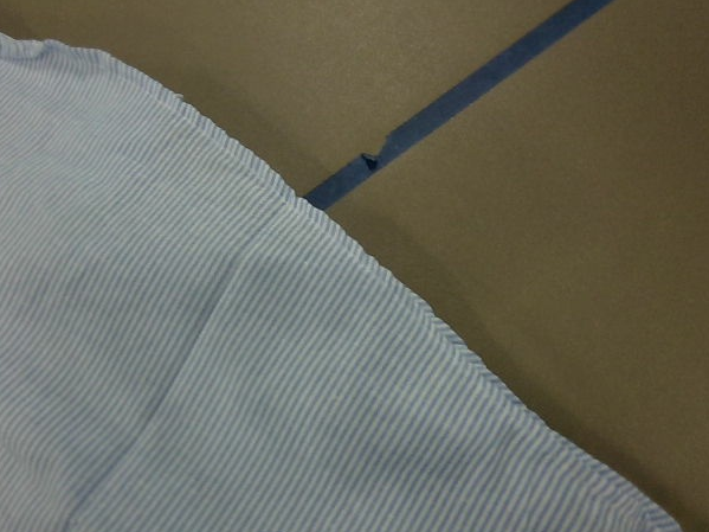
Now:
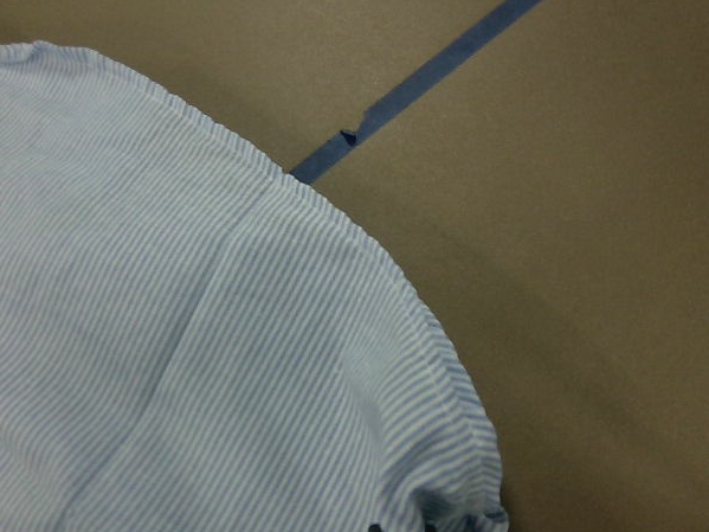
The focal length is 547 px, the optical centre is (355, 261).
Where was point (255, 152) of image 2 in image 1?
[269, 171]
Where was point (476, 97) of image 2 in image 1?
[500, 129]
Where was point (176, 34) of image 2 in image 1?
[196, 39]
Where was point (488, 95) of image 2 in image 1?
[512, 127]
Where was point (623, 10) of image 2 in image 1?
[653, 46]
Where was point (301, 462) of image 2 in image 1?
[309, 489]
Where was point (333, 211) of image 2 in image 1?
[345, 238]
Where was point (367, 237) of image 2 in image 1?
[380, 267]
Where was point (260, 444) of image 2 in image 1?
[270, 469]
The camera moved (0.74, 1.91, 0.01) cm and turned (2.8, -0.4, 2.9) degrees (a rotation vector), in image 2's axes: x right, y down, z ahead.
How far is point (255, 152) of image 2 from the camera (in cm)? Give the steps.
Same point in image 1: (269, 171)
Lens distortion: small
Corrected for the turn = (269, 171) rotated by (-2.8, 0.4, -2.9) degrees = (270, 203)
Parallax in y = 203 − 152 = 51 px
Pixels from centre = 203 − 261 = -58 px
Depth = (focal length × move down − pixels from centre × move ahead) ÷ parallax = (547 × 1.91 − (-58) × 0.01) ÷ 51 = (1044.77 − (-0.58)) ÷ 51 = 1045.35 ÷ 51 = 20.5 cm
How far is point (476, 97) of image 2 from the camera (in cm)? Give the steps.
Same point in image 1: (500, 129)
Lens distortion: small
Corrected for the turn = (500, 129) rotated by (-2.8, 0.4, -2.9) degrees = (496, 150)
Parallax in y = 150 − 97 = 53 px
Pixels from centre = 150 − 261 = -111 px
Depth = (focal length × move down − pixels from centre × move ahead) ÷ parallax = (547 × 1.91 − (-111) × 0.01) ÷ 53 = (1044.77 − (-1.11)) ÷ 53 = 1045.88 ÷ 53 = 19.7 cm
